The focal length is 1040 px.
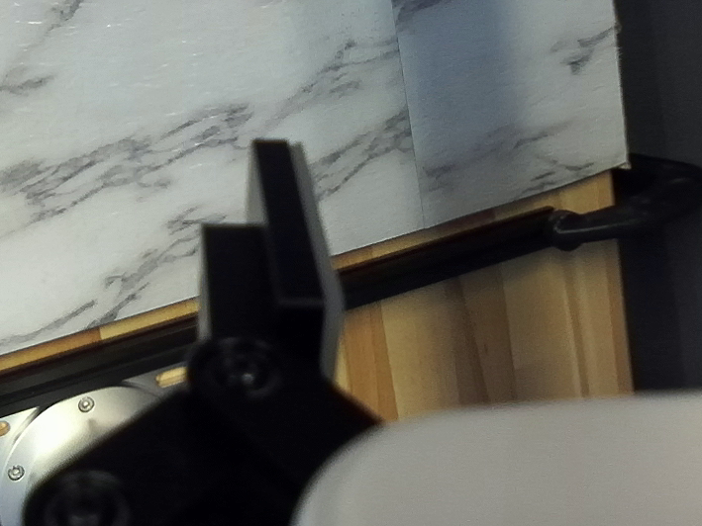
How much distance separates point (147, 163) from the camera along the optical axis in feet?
1.908

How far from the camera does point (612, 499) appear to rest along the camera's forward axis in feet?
0.259

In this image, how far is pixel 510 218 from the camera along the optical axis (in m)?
0.703

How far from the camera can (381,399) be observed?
2.305 ft

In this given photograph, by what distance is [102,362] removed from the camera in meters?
0.598

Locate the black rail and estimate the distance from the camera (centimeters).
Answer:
(486, 252), 69.1 centimeters

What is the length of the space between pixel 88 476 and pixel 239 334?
2.4cm

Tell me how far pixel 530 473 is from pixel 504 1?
0.611 meters

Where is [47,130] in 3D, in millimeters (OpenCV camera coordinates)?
(-166, -72, 550)

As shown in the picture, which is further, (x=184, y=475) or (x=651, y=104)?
(x=651, y=104)

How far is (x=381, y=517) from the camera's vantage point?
0.077 meters

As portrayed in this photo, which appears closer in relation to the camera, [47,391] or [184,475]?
[184,475]

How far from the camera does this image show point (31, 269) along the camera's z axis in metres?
0.566

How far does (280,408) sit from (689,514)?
0.038 meters

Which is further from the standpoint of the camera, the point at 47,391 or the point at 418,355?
the point at 418,355

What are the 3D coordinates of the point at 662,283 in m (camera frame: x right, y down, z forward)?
(0.208, 0.011, 0.776)

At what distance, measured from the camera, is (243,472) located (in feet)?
0.334

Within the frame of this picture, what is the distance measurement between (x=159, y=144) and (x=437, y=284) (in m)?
0.212
